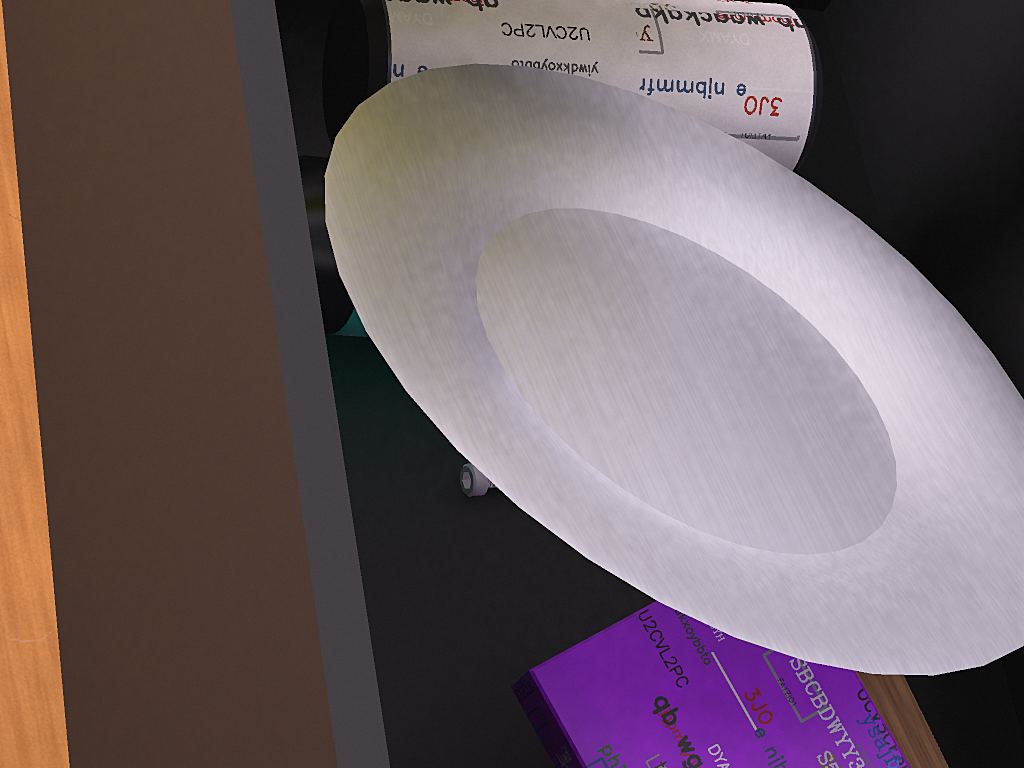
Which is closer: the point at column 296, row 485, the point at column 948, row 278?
point at column 296, row 485
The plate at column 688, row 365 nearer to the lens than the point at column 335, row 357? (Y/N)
Y
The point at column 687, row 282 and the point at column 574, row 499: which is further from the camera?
point at column 687, row 282
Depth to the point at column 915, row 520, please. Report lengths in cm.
65.2
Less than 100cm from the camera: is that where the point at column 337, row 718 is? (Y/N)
Y
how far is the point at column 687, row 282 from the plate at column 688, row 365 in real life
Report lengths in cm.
3.6
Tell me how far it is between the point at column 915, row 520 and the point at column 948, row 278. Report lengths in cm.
20.1
